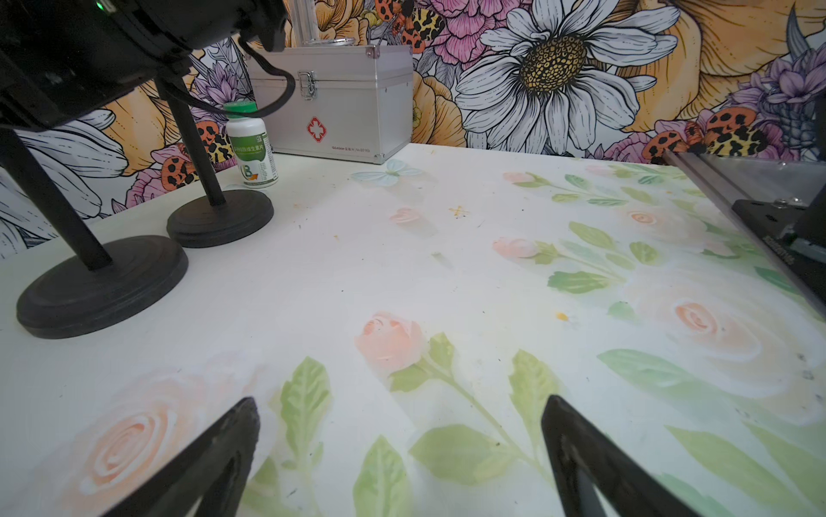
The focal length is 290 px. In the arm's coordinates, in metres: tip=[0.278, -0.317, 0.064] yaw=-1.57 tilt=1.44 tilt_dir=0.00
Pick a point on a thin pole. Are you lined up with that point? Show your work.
Thin pole: pixel (75, 239)
Spot straight below the gripper: (406, 499)
Error right in the image ≈ -0.280 m
Error up in the image ≈ 0.159 m
Image right, in the arm's axes = (cos(yaw), sin(yaw)) = (cos(-1.57), sin(-1.57)) = (0.001, -1.000)
Image up, in the arm's axes = (-sin(yaw), cos(yaw)) = (1.000, 0.001)
Move = error right · image right + error up · image up = -0.280 · (0.001, -1.000) + 0.159 · (1.000, 0.001) = (0.159, 0.280) m
New position = tip + move = (0.278, -0.317) + (0.159, 0.280) = (0.437, -0.037) m
Distance to move = √(0.159² + 0.280²) = 0.322 m
Lined up (within 0.02 m)? 0.322 ≥ 0.02, so no
